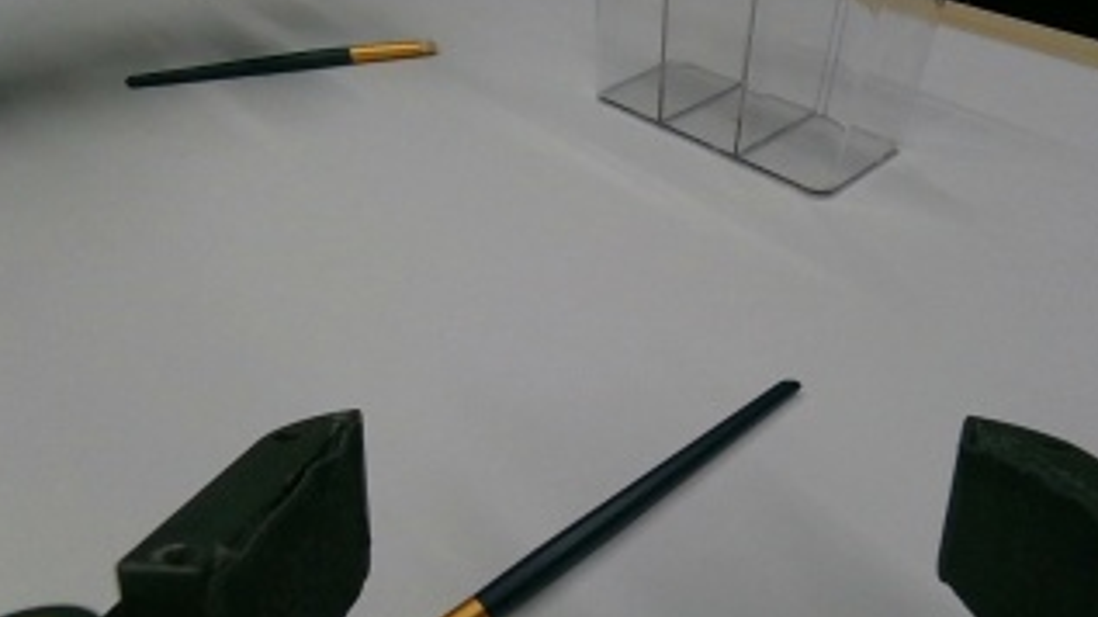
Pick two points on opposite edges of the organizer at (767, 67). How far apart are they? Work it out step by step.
Actual span: about 13.1 cm
Edges: (600, 86), (916, 86)
Apparent span = 916 - 600 = 316 px
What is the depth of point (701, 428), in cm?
20.6
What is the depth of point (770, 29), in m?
0.260
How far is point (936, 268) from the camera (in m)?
0.251
